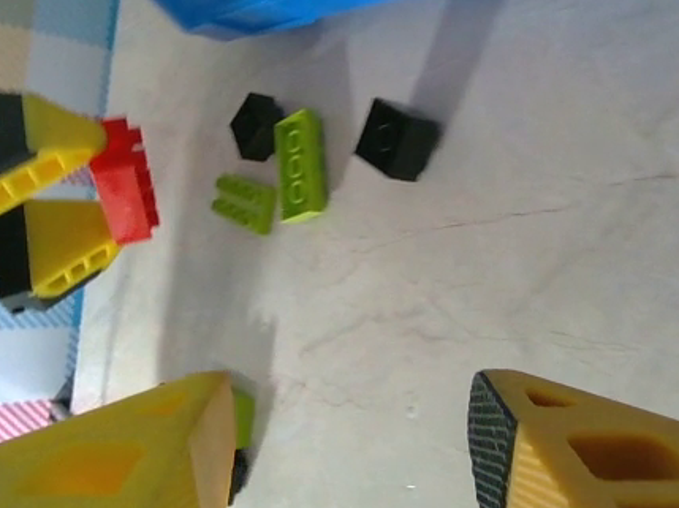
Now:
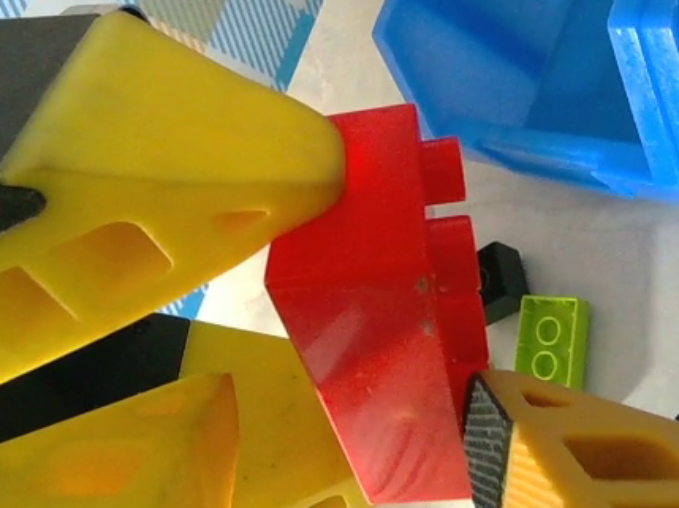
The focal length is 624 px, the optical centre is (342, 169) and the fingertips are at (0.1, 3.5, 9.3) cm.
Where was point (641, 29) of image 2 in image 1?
out of view
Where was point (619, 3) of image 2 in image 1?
out of view
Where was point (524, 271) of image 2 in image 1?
[280, 108]
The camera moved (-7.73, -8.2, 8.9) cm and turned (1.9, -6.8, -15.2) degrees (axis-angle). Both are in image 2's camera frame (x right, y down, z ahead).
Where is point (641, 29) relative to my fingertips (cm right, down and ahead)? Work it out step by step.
In image 1: out of view, so can't triangulate
Estimated depth ≈ 18.6 cm
Right of the camera = (x - centre x) * depth / focal length = (641 - 342) * 18.6 / 624 = 8.9 cm
Down from the camera = (y - centre y) * depth / focal length = (29 - 169) * 18.6 / 624 = -4.2 cm
Offset = (right, down, depth) - fingertips = (8.9, -4.2, 18.6) - (0.1, 3.5, 9.3) = (8.8, -7.7, 9.3) cm
Between the fingers? no
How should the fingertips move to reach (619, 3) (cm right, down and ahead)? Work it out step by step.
In image 1: out of view, so can't triangulate
Estimated depth ≈ 19.4 cm
Right of the camera = (x - centre x) * depth / focal length = (619 - 342) * 19.4 / 624 = 8.6 cm
Down from the camera = (y - centre y) * depth / focal length = (3 - 169) * 19.4 / 624 = -5.2 cm
Offset = (right, down, depth) - fingertips = (8.6, -5.2, 19.4) - (0.1, 3.5, 9.3) = (8.5, -8.7, 10.1) cm
Between the fingers? no
